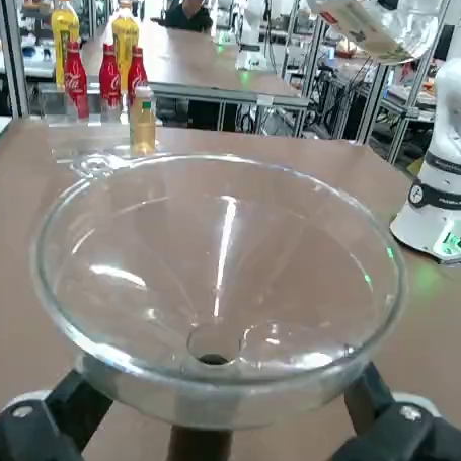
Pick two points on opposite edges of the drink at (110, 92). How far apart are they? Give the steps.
True size ≈ 19.0 cm
Edges: (108, 43), (112, 120)
Size in pixels = √((112 - 108)² + (120 - 43)²) = 77 px
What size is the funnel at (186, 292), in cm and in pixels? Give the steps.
True size ≈ 10.9 cm
Edges: (39, 292), (402, 292)
Size in pixels = 402 - 39 = 363 px
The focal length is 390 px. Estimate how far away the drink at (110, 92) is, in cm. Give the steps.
Depth = focal length · true size / size in pixels = 390 · 19.0 / 77 = 96.2 cm
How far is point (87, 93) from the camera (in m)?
1.017
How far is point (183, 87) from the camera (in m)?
1.804
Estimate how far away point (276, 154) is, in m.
1.248
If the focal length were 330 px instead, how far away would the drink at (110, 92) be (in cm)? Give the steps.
Depth = focal length · true size / size in pixels = 330 · 19.0 / 77 = 81.4 cm
